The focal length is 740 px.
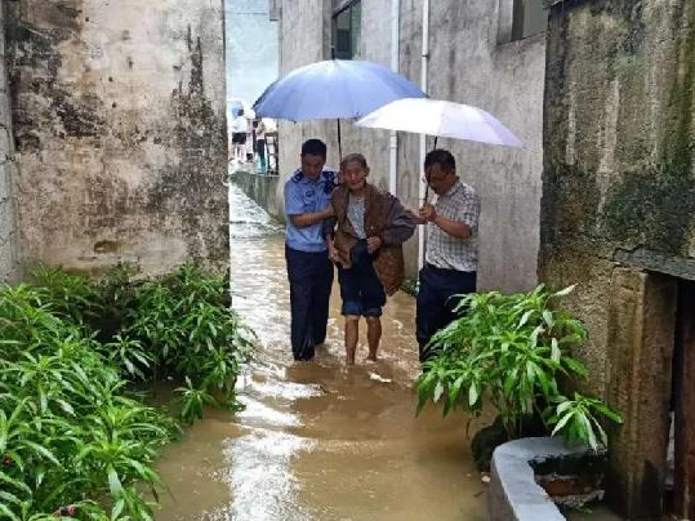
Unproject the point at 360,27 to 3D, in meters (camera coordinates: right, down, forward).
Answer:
(0.17, -3.22, 10.31)

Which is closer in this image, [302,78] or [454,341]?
[454,341]

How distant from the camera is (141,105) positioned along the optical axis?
5451 mm

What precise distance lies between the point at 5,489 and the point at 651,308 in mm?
2749

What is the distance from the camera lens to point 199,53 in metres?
5.52

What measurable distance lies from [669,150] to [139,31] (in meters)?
3.79

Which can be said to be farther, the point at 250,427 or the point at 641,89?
the point at 250,427

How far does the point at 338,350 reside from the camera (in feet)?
21.5

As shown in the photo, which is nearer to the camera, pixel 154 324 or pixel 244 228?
pixel 154 324

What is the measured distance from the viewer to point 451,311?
5089mm

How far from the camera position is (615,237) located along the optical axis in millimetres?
3523

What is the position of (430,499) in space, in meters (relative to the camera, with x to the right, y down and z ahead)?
(0.42, 1.22, 3.84)

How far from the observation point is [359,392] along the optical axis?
5.45 meters

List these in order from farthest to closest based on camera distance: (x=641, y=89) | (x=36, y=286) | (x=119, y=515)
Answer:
(x=36, y=286)
(x=641, y=89)
(x=119, y=515)

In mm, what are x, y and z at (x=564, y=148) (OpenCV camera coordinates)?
(1105, -571, 3859)

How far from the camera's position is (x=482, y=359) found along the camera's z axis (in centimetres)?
382

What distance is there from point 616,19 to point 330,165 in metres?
8.46

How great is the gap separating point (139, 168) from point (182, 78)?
746mm

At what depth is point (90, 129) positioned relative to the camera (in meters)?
5.37

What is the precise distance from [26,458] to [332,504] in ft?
5.31

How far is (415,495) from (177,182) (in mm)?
3021

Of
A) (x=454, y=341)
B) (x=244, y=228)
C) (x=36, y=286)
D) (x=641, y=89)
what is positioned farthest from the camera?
(x=244, y=228)

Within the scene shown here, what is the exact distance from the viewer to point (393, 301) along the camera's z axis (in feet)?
27.3
